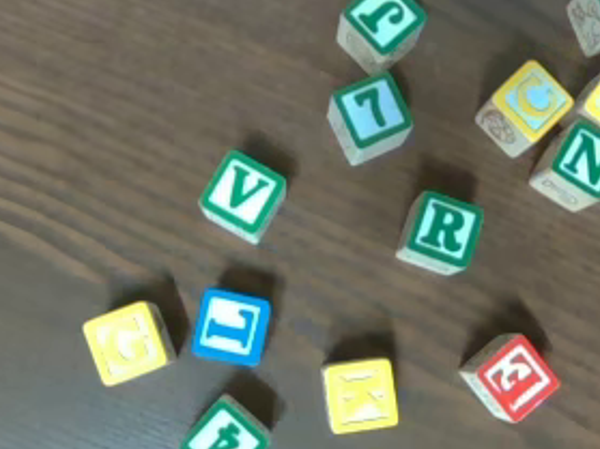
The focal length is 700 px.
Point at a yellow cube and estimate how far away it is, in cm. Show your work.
Location: (362, 398)
Endpoints: (356, 361), (365, 431)
Apparent size = √((365 − 356)² + (431 − 361)²) = 71 px
Real size ≈ 3.2 cm
Depth = focal length × real size / apparent size = 700 × 3.2 / 71 = 31.5 cm
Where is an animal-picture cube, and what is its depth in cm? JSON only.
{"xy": [386, 16], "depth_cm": 32.8}
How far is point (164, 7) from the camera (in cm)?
35.4
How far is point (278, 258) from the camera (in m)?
0.347
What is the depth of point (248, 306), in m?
0.314
